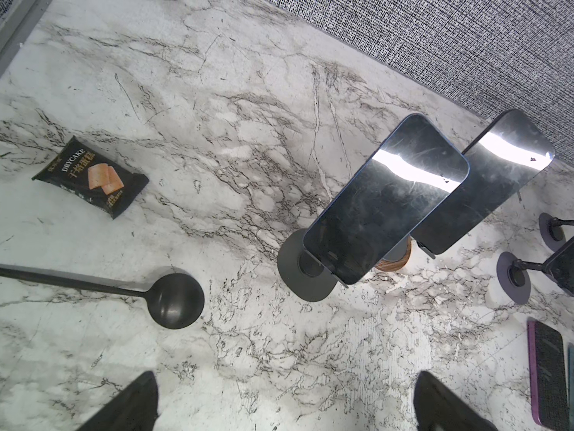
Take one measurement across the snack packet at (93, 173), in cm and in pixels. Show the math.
Physical size ≈ 4.2 cm
Opposite edges: (80, 197), (103, 156)
Size in the image = √((103 - 80)² + (197 - 156)²) = 47 px
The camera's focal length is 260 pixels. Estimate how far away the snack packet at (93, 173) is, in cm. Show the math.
Depth = focal length · physical size / size in the image = 260 · 4.2 / 47 = 23.2 cm
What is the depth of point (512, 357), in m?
0.40
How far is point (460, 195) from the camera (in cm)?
27.2
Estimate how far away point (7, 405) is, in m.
0.20
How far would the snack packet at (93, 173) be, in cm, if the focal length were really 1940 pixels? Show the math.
Depth = focal length · physical size / size in the image = 1940 · 4.2 / 47 = 173.4 cm
